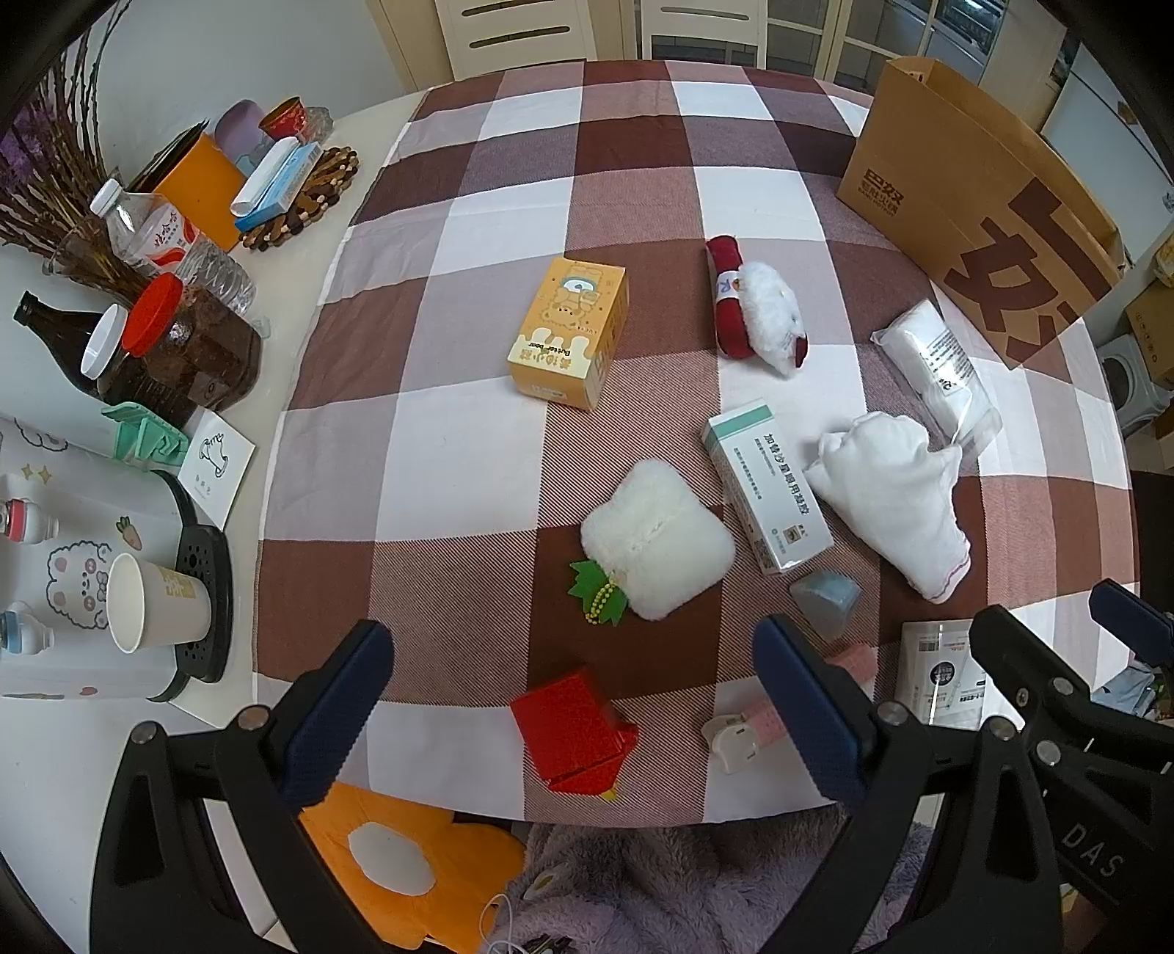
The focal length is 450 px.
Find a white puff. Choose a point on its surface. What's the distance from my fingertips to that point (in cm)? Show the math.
Where the fingertips would meet: at (574, 609), depth ≈ 13.1 cm
White puff: at (656, 540), depth ≈ 21.7 cm
Ahead = object depth − fingertip depth = 21.7 − 13.1 = 8.6 cm
Right of the fingertips ≈ 4.0 cm
Down from the fingertips ≈ -1.1 cm
Distance = √(ahead² + right² + down²) = √(8.6² + 4.0² + (-1.1)²) = 9.5 cm
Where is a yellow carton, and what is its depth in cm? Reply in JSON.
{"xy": [569, 331], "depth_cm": 23.6}
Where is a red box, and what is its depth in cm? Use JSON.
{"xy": [573, 731], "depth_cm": 18.3}
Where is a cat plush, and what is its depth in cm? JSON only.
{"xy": [755, 309], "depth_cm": 22.7}
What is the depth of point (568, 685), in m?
0.191
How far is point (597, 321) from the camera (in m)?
0.235
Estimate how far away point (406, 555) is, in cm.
26.4
